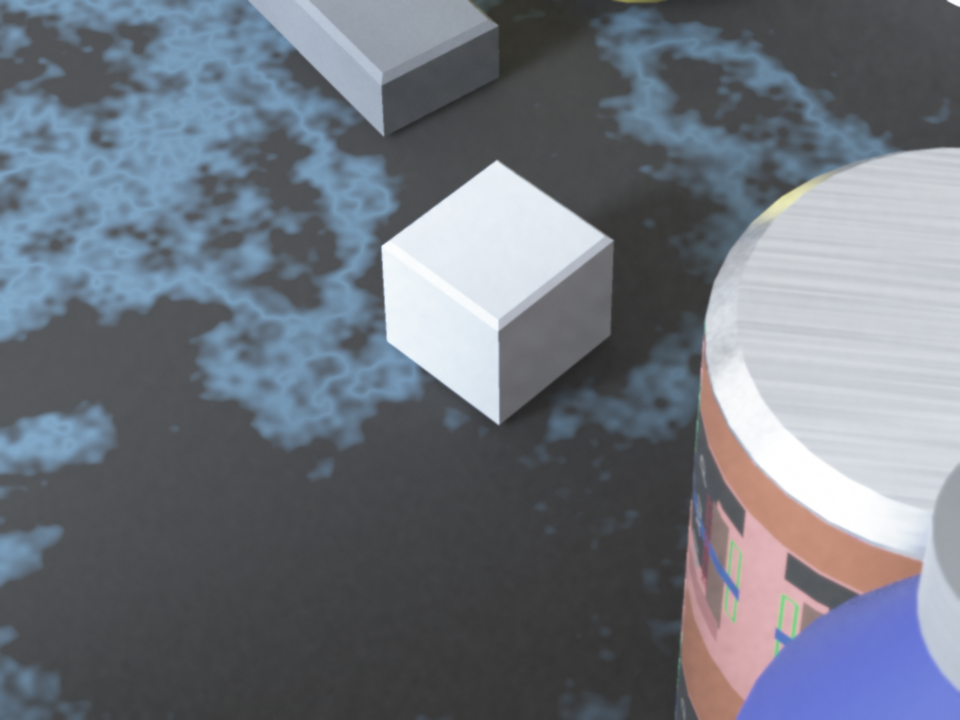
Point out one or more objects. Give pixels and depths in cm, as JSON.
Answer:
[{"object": "block", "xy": [498, 290], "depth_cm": 48.7}]

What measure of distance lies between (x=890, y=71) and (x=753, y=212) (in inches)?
1.92

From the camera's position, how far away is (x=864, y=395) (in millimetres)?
365

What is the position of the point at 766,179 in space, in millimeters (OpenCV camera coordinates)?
(56, -35, 543)

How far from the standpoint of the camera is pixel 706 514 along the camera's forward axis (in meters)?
0.391

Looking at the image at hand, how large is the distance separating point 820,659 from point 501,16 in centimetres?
28.1

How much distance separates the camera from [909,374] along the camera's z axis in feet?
1.206

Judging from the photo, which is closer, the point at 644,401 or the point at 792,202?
the point at 792,202

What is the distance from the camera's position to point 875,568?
1.178ft

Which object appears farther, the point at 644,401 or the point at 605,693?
the point at 644,401

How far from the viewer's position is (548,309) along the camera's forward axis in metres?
0.492

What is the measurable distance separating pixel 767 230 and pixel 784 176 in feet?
0.528

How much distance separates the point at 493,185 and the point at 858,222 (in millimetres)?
129

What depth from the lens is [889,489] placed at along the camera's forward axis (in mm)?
355

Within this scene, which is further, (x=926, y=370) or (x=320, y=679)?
(x=320, y=679)

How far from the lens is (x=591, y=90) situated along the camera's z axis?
1.834ft

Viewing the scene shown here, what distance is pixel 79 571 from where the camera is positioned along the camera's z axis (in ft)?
1.589

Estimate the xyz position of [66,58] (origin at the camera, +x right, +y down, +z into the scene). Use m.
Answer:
(-0.084, -0.061, 0.567)
